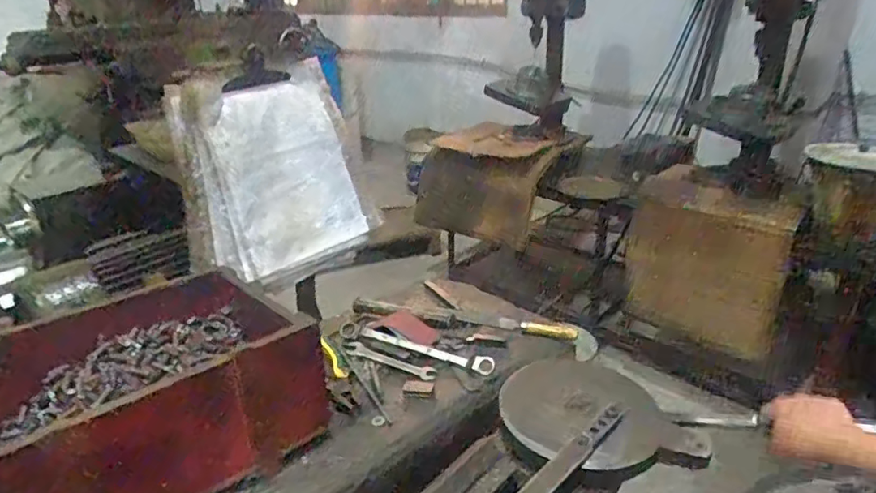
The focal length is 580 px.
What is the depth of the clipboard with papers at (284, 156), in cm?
92.8
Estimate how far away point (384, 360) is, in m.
0.84
